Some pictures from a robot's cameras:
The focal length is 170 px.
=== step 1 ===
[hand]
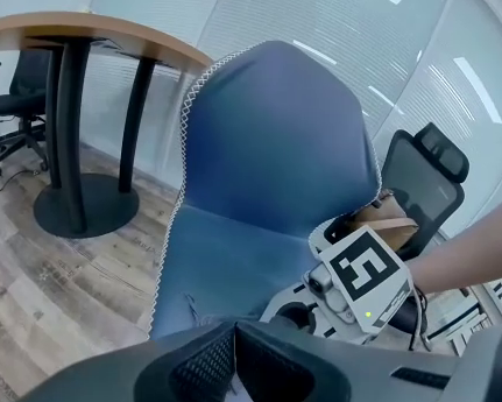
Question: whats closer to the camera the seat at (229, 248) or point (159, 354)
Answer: point (159, 354)

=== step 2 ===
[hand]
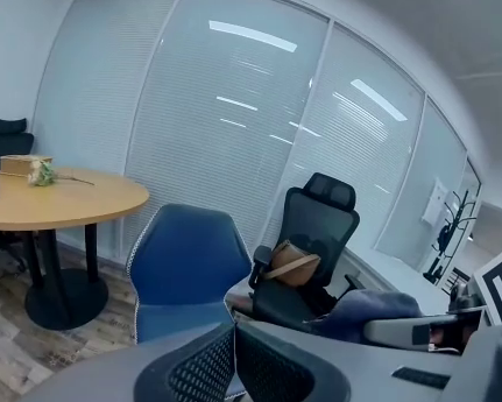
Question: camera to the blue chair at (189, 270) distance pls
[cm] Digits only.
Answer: 55.2

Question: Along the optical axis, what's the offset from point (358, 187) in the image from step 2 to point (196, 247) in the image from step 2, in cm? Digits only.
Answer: -74.2

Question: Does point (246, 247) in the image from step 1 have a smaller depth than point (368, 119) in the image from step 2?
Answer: yep

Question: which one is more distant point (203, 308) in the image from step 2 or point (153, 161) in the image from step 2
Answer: point (153, 161) in the image from step 2

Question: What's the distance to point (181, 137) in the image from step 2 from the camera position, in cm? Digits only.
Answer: 106.5

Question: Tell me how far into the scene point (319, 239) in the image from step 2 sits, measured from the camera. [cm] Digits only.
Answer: 109.8

